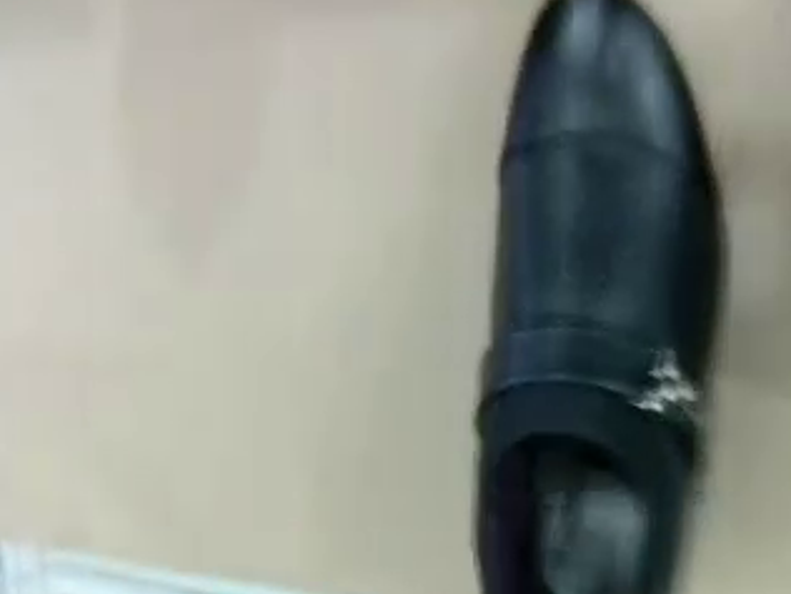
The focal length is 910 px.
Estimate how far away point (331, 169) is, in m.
0.39
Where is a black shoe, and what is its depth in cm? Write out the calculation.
Pixel: (607, 279)
Opposite edges: (494, 331), (708, 350)
Size in pixels = sqrt((708 - 494)**2 + (350 - 331)**2) = 215 px
Real size ~ 7.9 cm
Depth = focal length * real size / size in pixels = 910 * 7.9 / 215 = 33.4 cm
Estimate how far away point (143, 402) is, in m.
0.44
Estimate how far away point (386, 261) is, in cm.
39.2
